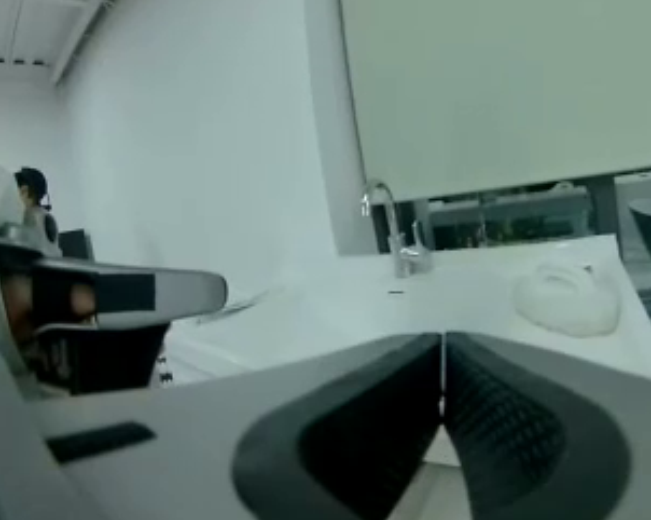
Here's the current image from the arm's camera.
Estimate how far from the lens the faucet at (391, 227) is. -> Approx. 81.2 centimetres
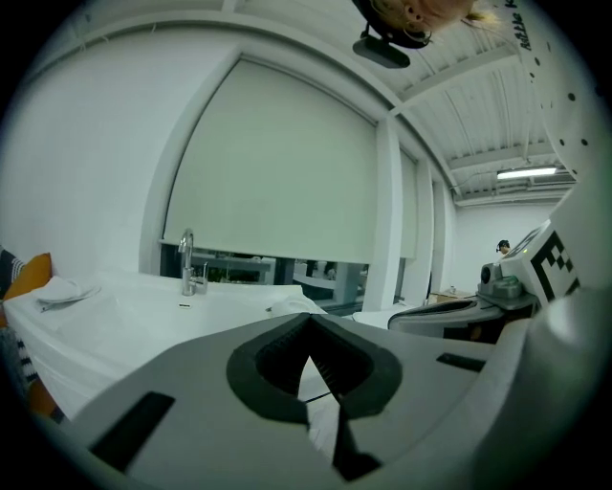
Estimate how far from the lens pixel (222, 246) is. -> Approx. 73.3 centimetres
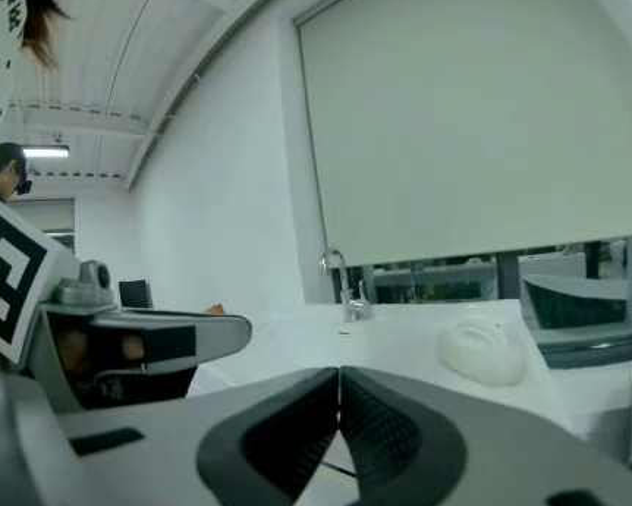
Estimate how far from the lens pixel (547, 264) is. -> Approx. 113.9 centimetres
